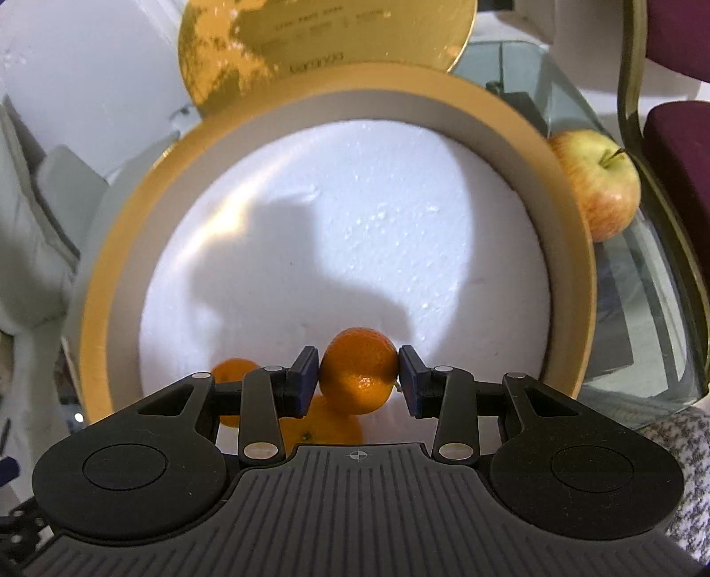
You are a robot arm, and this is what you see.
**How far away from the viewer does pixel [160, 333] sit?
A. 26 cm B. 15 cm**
A. 26 cm

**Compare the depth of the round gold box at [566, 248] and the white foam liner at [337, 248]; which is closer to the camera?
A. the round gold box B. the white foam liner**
A. the round gold box

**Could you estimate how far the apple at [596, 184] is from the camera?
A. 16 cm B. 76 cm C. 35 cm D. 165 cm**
A. 16 cm

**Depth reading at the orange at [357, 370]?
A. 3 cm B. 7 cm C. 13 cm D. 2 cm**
C. 13 cm

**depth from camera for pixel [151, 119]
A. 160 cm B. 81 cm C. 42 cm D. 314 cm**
C. 42 cm

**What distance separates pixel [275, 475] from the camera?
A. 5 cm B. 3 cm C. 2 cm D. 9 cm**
A. 5 cm

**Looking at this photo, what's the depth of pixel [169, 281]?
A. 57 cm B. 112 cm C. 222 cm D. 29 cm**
D. 29 cm

